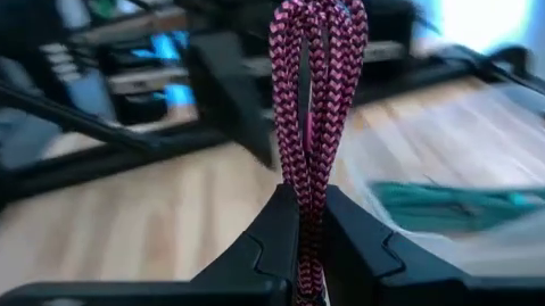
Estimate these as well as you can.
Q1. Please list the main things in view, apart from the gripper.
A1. Braided cord, wooden surface, dark equipment, teal item.

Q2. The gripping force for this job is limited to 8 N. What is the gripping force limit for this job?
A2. The gripping force limit is 8 N.

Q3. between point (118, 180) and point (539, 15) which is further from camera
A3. Looking at point (118, 180) and point (539, 15), the one further back is point (539, 15).

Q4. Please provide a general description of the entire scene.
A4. A black gripper holds a folded magenta and black braided cord upright in the foreground. Behind it is a blurred, light wooden surface with dark equipment toward the back. A teal item lies on pale or clear material at the right.

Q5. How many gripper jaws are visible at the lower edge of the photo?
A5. Two gripper jaws are visible.

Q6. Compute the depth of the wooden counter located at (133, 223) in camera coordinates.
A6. The depth of the wooden counter located at (133, 223) is 44.8 centimetres.

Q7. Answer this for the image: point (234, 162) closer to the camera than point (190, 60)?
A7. No

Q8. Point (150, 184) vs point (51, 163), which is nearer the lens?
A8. Looking at point (150, 184) and point (51, 163), the camera sits closer to point (150, 184).

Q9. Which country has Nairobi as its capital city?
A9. Nairobi is the capital city of Kenya.

